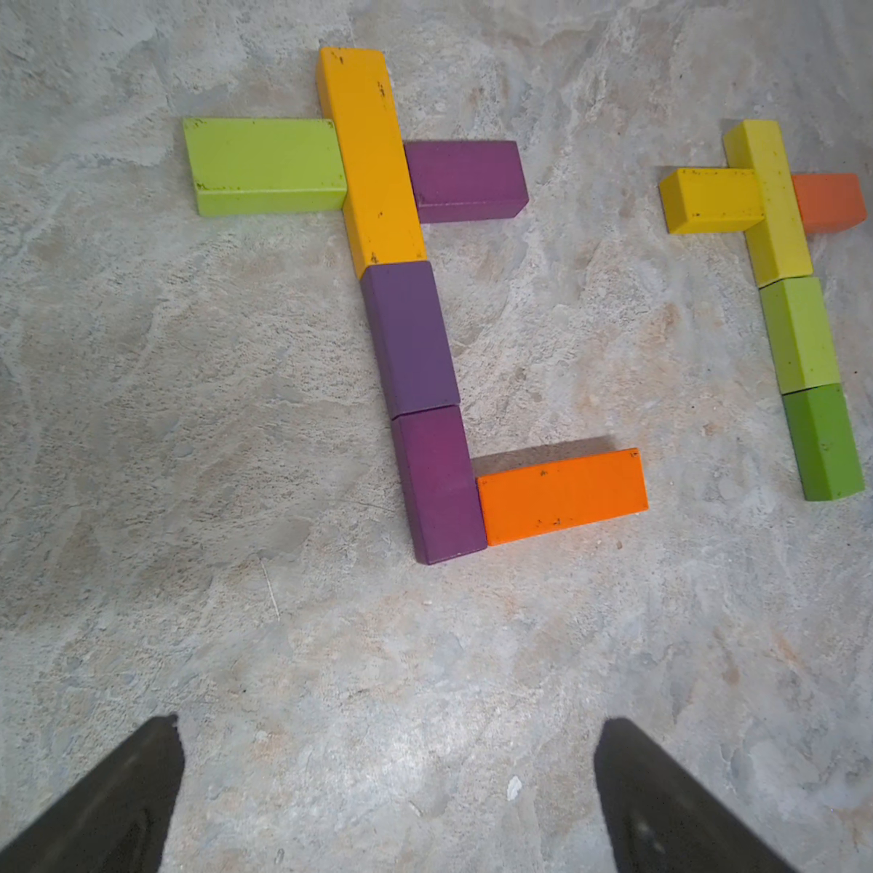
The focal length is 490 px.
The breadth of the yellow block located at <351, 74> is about 2.6 centimetres.
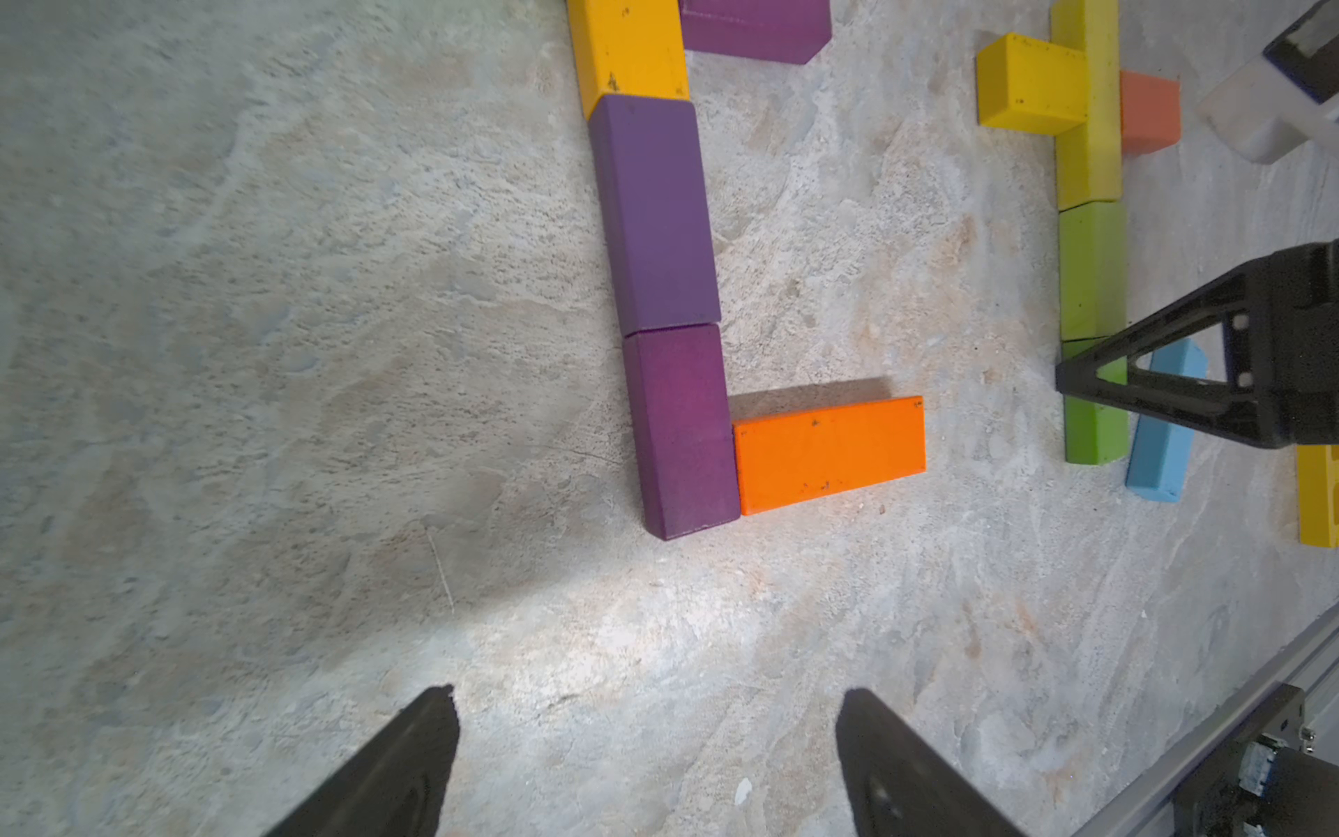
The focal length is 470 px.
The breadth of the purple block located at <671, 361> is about 3.0 centimetres.
